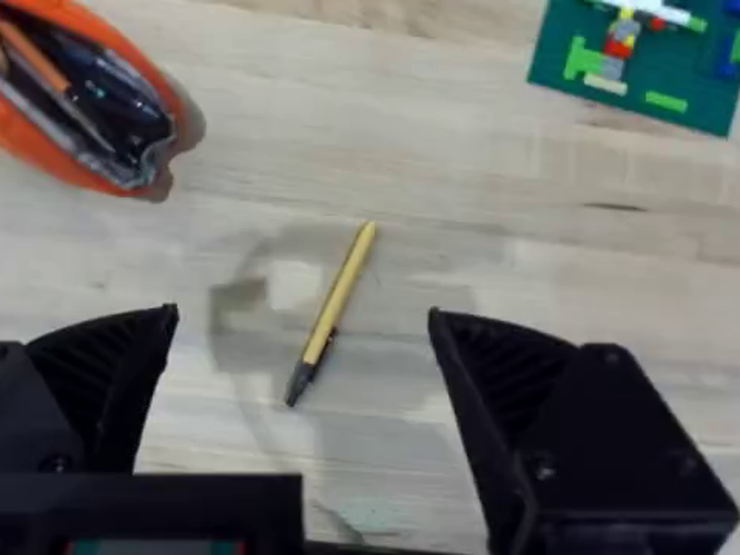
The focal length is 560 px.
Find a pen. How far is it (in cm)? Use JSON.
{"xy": [324, 330], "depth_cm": 40.9}
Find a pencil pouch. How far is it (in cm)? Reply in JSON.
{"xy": [22, 62], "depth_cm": 36.4}
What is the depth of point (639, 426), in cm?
11.6
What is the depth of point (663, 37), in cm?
41.6
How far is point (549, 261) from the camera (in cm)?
42.4
